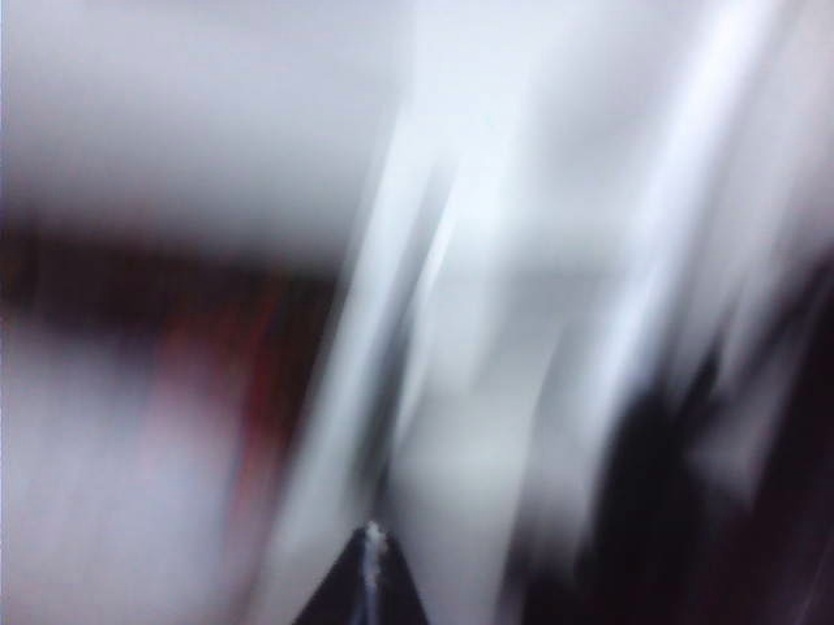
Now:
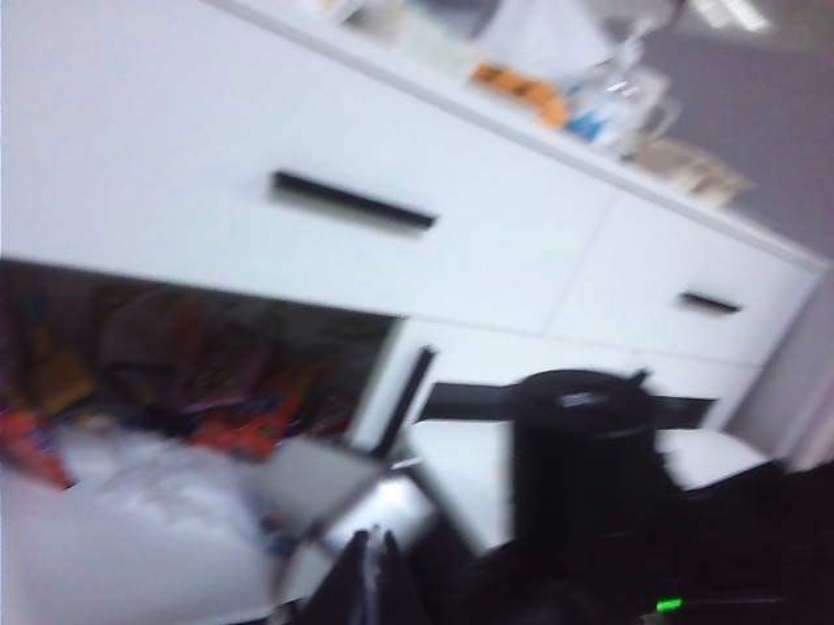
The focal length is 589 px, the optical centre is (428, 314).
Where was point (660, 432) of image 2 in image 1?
moved
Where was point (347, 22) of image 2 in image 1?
out of view
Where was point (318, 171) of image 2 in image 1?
out of view
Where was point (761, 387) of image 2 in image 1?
out of view
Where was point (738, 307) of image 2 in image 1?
out of view
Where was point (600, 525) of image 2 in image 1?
moved
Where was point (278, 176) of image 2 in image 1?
out of view
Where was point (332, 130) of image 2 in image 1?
out of view
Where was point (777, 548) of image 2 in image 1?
moved
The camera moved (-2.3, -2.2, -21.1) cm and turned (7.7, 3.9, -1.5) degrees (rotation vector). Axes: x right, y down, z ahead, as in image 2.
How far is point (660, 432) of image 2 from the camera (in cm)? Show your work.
Match in image 1: it moved, so can't triangulate
Estimated depth ≈ 22.1 cm
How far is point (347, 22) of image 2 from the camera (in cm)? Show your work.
Match in image 1: out of view, so can't triangulate
Estimated depth ≈ 51.2 cm
